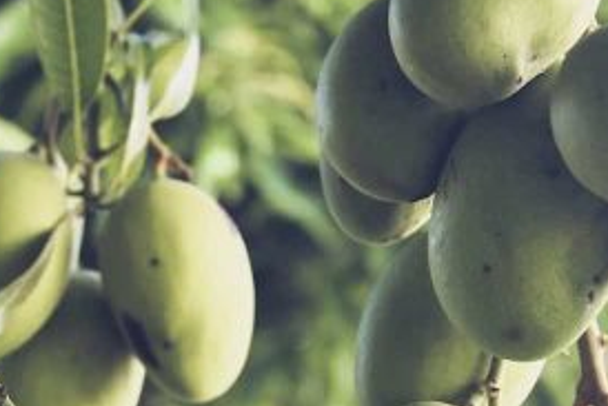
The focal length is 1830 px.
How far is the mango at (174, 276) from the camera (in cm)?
69.6
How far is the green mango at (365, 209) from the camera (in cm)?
66.2
